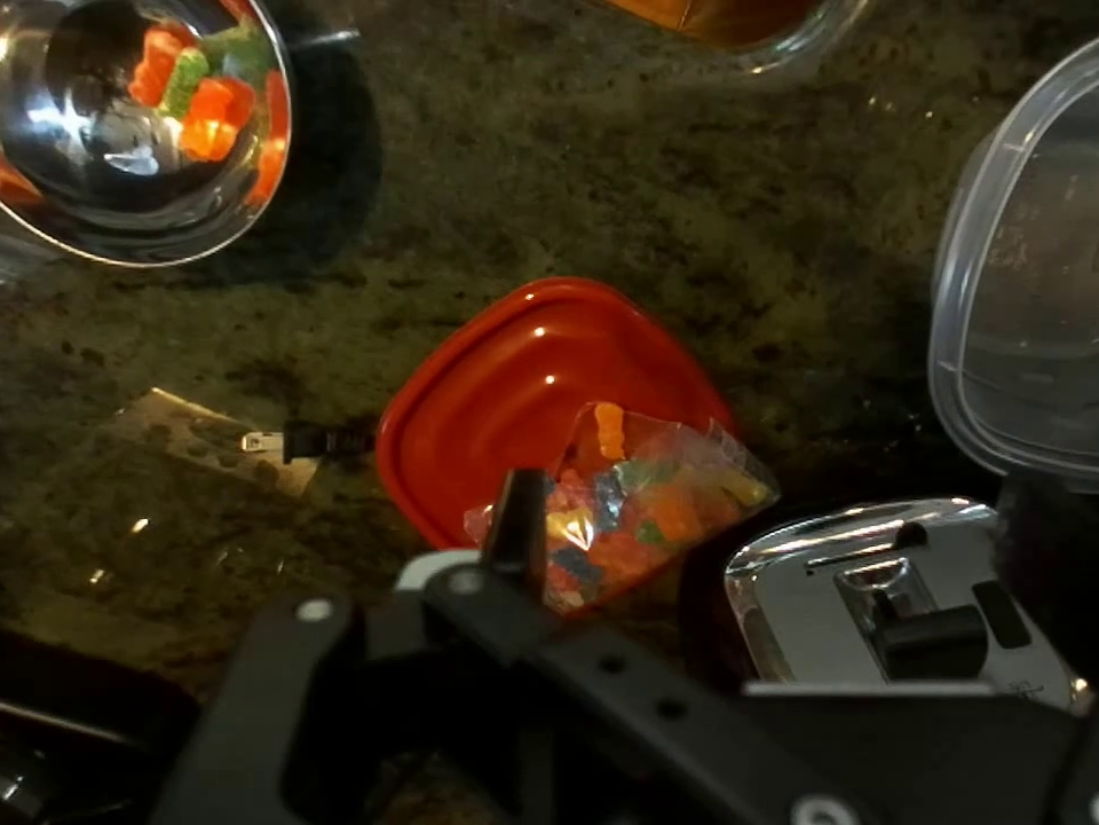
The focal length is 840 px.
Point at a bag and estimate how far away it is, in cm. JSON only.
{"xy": [632, 503], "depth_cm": 39.2}
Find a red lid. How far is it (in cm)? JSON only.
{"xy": [475, 413], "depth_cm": 39.6}
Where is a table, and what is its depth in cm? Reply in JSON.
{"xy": [785, 311], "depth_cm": 39.2}
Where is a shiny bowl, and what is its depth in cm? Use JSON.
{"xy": [41, 173], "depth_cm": 30.4}
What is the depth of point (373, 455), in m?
0.41
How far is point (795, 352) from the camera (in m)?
0.40
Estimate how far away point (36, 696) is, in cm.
43.0
